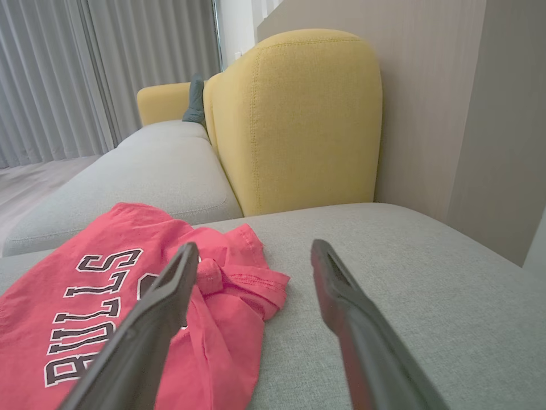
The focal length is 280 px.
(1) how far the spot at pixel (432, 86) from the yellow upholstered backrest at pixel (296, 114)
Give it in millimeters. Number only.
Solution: 243
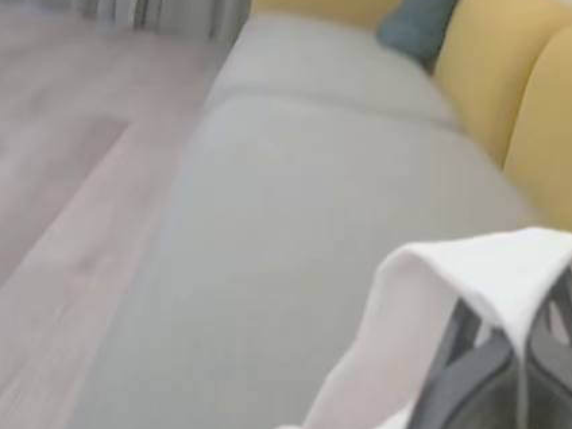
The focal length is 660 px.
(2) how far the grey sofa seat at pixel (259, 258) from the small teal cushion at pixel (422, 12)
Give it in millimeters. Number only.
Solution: 1630
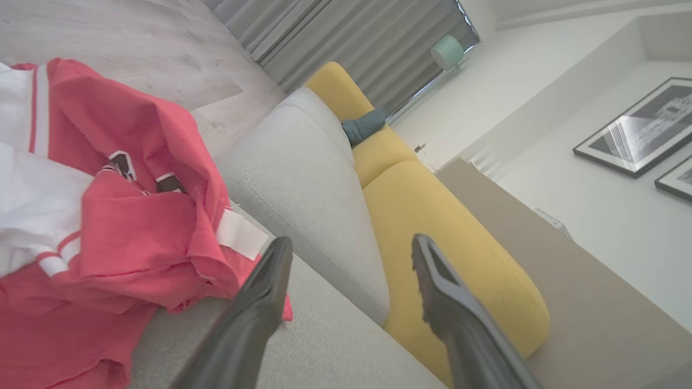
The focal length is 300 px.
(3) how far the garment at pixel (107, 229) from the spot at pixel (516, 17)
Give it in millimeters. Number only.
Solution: 4030
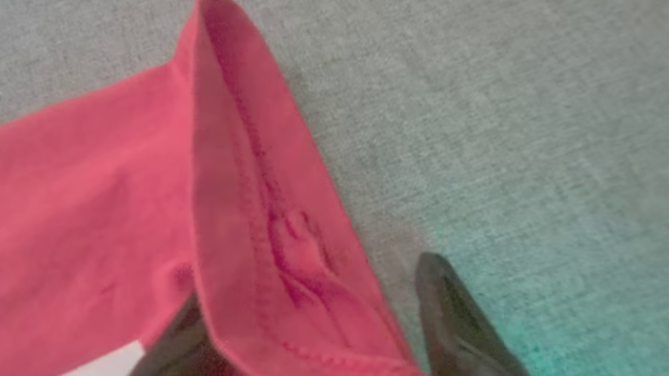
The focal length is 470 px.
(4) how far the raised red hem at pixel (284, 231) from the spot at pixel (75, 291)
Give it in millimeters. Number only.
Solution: 46
